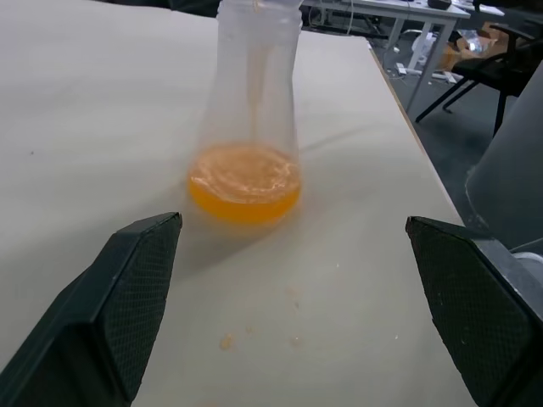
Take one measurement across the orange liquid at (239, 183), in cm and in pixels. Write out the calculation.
Actual span ~ 8.4 cm
Opposite edges: (188, 183), (299, 183)
Span in pixels = 299 - 188 = 111 px
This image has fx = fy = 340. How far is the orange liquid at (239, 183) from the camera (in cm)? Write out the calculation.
Depth = focal length * actual span / span in pixels = 340 * 8.4 / 111 = 25.7 cm
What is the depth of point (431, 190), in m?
0.29
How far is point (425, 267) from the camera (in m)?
0.09
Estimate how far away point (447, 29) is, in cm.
121.8
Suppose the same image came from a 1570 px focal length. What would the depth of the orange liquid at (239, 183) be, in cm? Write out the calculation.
Depth = focal length * actual span / span in pixels = 1570 * 8.4 / 111 = 118.8 cm
